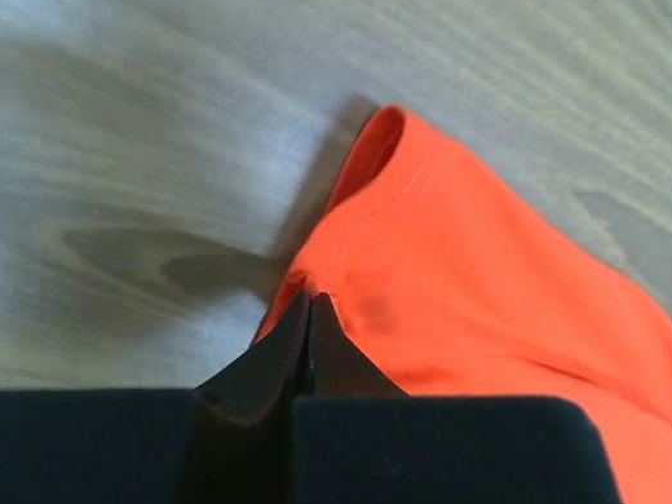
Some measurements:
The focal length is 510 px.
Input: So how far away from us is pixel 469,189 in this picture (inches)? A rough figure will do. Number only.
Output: 7
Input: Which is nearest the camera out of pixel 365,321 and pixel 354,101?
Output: pixel 354,101
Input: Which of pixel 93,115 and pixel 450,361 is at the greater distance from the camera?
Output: pixel 450,361
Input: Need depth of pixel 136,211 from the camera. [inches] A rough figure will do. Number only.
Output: 5
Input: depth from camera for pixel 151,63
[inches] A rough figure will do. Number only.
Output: 5
